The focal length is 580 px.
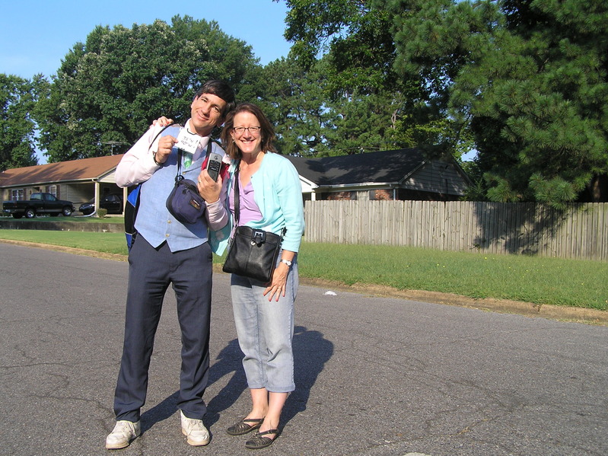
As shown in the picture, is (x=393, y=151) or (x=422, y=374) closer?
(x=422, y=374)

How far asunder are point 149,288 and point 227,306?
16.0 feet

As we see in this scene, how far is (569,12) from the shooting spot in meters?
13.3

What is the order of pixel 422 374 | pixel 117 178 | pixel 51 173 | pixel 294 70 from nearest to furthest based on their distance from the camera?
pixel 117 178, pixel 422 374, pixel 51 173, pixel 294 70

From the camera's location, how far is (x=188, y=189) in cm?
335

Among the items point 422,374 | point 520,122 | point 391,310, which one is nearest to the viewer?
point 422,374

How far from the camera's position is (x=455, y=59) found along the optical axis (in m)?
16.4

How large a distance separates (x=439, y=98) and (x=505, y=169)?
3733mm

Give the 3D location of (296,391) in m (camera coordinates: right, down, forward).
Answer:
(-0.06, 1.27, 4.47)

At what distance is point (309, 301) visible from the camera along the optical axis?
350 inches

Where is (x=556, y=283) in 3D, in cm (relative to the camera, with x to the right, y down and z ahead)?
(434, 95, 993)

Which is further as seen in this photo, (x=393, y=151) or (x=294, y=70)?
(x=294, y=70)

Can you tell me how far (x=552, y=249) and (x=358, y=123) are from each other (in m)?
37.8

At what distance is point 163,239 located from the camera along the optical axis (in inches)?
134

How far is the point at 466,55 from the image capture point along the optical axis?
1572 centimetres

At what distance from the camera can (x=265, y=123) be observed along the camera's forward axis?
3.55m

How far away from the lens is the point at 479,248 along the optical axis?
18121 millimetres

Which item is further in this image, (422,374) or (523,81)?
(523,81)

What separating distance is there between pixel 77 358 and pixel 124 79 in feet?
163

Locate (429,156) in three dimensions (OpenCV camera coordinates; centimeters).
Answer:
(434, -247, 1998)

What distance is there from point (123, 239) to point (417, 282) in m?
14.4

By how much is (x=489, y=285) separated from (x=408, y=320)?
8.99ft

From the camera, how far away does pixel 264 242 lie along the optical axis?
11.2ft
